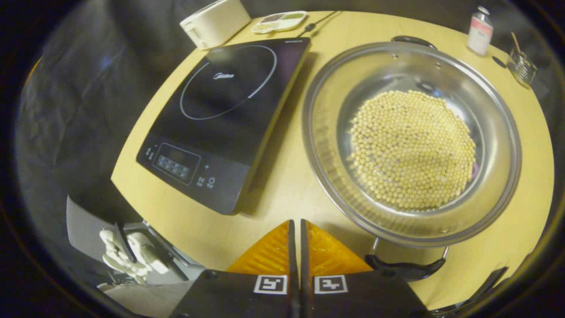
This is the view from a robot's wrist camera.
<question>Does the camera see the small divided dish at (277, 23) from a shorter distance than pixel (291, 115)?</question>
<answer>no</answer>
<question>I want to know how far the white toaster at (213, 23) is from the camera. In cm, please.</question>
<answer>35.8 cm</answer>
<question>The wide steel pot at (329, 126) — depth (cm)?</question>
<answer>20.2 cm</answer>
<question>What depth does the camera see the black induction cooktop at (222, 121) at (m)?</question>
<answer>0.228 m</answer>
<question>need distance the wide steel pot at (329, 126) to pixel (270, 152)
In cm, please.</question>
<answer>9.3 cm</answer>
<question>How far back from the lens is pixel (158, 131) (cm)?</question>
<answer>24.8 cm</answer>
